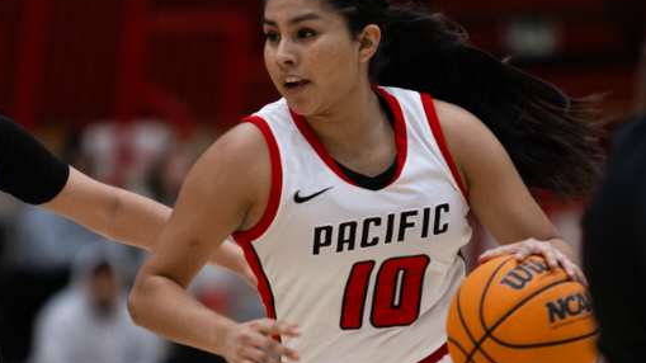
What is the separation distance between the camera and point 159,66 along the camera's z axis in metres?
17.9

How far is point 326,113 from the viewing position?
666 centimetres

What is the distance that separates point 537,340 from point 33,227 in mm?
10464

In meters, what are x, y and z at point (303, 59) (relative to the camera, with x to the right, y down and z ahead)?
(-0.06, -0.39, 6.29)

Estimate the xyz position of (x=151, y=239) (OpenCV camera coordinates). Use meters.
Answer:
(-0.60, 0.20, 7.01)

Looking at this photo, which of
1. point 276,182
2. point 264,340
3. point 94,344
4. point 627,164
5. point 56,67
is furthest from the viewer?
point 56,67

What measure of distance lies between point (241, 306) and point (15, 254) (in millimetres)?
1838

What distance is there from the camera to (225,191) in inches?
241

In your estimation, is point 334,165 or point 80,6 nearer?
point 334,165

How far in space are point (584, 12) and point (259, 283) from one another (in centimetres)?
873

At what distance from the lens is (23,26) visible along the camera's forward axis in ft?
55.1

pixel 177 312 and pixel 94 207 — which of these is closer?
pixel 177 312

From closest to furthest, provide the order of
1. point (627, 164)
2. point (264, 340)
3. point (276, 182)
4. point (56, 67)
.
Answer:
point (627, 164), point (264, 340), point (276, 182), point (56, 67)

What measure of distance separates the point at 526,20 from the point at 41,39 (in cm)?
407

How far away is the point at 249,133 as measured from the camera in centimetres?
637

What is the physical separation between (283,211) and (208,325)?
75 centimetres

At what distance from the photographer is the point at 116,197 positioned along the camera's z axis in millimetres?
6945

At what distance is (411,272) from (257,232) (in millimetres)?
554

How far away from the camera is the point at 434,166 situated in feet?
21.6

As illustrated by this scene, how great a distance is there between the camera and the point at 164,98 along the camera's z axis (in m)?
17.4

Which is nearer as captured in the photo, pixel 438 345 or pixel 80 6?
pixel 438 345

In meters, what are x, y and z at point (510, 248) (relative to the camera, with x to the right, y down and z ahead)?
(0.57, 0.20, 6.02)

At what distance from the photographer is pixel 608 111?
51.6 ft
